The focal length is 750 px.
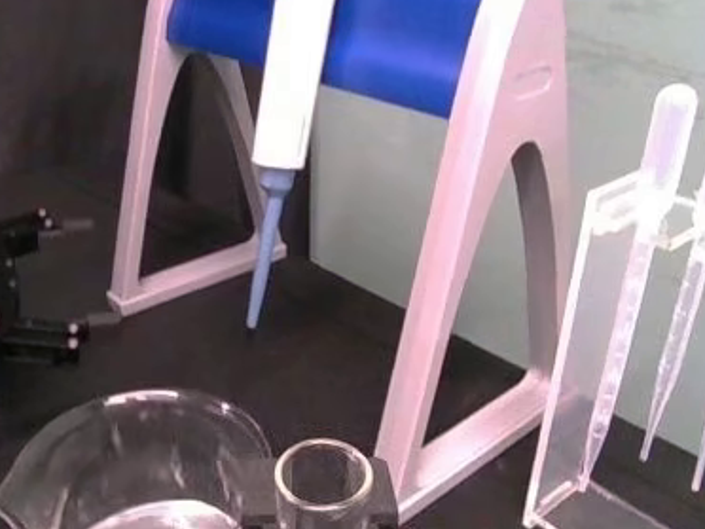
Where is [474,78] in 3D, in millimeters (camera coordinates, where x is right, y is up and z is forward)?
(51, 79, 325)

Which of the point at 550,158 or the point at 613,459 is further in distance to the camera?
the point at 613,459

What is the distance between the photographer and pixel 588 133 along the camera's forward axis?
0.75 meters

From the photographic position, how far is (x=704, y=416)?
2.505ft

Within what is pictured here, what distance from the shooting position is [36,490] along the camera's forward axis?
0.26m

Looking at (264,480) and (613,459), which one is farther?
(613,459)

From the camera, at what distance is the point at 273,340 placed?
0.55m

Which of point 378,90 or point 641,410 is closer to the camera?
point 378,90

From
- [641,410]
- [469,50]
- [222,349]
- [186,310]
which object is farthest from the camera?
[641,410]

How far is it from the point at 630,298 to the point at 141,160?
0.35 m

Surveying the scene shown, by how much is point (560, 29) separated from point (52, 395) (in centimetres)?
36.9

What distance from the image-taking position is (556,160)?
0.38 meters

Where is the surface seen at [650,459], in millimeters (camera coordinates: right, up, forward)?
(171, -113, 456)

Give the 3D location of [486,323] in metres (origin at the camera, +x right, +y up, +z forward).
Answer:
(0.157, -0.070, 0.925)

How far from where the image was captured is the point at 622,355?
0.35 metres

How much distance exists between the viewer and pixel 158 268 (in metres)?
0.63

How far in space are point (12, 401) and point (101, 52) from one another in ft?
1.58

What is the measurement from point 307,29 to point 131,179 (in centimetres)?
21.9

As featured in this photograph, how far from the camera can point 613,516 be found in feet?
1.32

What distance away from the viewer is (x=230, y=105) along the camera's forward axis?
0.57 metres

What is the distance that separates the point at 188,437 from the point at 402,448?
0.415 ft

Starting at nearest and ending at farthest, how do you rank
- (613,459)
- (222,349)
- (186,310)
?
(613,459), (222,349), (186,310)

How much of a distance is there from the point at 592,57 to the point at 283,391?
0.44 metres
